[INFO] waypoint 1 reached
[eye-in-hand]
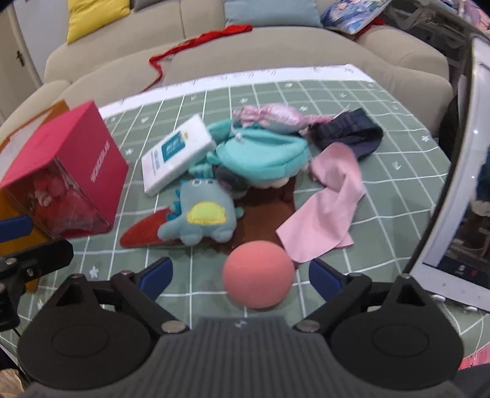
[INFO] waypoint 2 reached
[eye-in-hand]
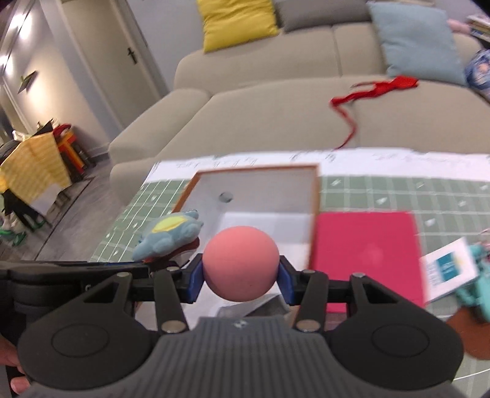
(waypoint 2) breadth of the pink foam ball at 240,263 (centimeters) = 4.3
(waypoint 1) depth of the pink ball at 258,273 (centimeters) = 14.7
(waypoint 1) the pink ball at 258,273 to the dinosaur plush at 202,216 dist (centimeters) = 6.7
